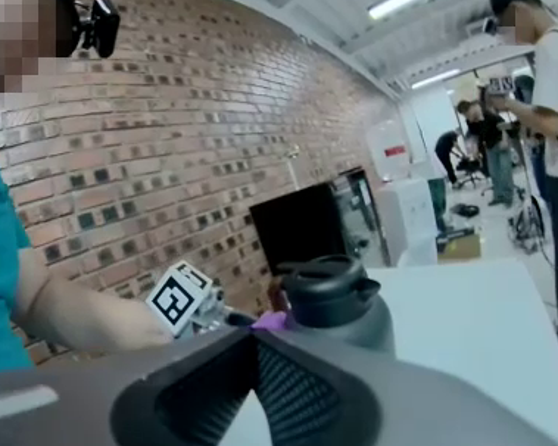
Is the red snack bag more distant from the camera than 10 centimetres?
No red snack bag visible
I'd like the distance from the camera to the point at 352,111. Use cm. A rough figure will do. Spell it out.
Two hundred twenty-six centimetres
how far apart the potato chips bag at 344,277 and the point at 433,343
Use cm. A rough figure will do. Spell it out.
Potato chips bag not visible
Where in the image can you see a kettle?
337,296
